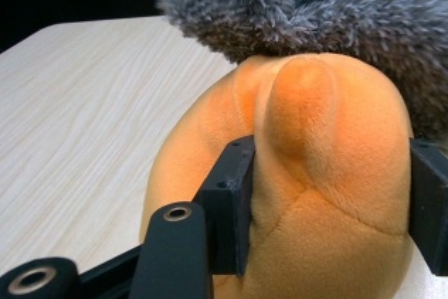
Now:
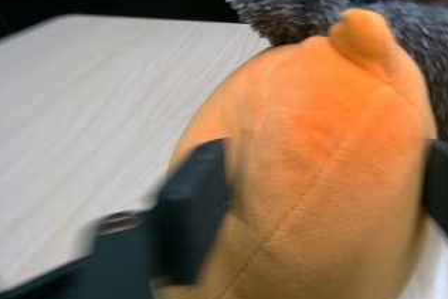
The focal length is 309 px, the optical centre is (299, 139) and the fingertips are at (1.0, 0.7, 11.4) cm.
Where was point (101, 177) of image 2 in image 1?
[101, 176]
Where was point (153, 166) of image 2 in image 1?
[147, 161]
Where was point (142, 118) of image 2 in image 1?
[133, 116]
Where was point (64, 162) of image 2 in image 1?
[66, 165]
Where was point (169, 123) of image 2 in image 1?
[159, 119]
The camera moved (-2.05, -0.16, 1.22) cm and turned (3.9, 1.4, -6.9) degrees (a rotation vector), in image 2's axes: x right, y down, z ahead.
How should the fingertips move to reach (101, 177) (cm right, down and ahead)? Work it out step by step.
In image 1: (101, 176)
Lens distortion: small
Corrected for the turn = (101, 176) rotated by (-3.9, -1.4, 6.9) degrees = (84, 173)
Parallax in x = 84 - 101 = -17 px
Pixels from centre = 84 - 299 = -215 px
Depth = (focal length × move right - pixels from centre × move ahead) / parallax = (309 × (-2.05) - (-215) × 1.22) / (-17) = (-633.45 - (-262.3)) / (-17) = -371.15 / (-17) = 21.8 cm
Right of the camera ≈ -14.1 cm
Down from the camera ≈ 2.8 cm
From the fingertips = (right, down, depth) - fingertips = (-14.1, 2.8, 21.8) - (1.0, 0.7, 11.4) = (-15.1, 2.1, 10.4) cm
Is that point where the fingertips would close? no
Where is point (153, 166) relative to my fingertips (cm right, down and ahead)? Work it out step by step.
In image 1: (147, 161)
Lens distortion: small
Corrected for the turn = (147, 161) rotated by (-3.9, -1.4, 6.9) degrees = (134, 163)
Parallax in x = 134 - 153 = -19 px
Pixels from centre = 134 - 299 = -165 px
Depth = (focal length × move right - pixels from centre × move ahead) / parallax = (309 × (-2.05) - (-165) × 1.22) / (-19) = (-633.45 - (-201.3)) / (-19) = -432.15 / (-19) = 22.7 cm
Right of the camera = (x - centre x) × depth / focal length = (153 - 299) × 22.7 / 309 = -10.7 cm
Down from the camera = (y - centre y) × depth / focal length = (166 - 139) × 22.7 / 309 = 2.0 cm
From the fingertips = (right, down, depth) - fingertips = (-10.7, 2.0, 22.7) - (1.0, 0.7, 11.4) = (-11.7, 1.3, 11.3) cm
Is that point where the fingertips would close? no
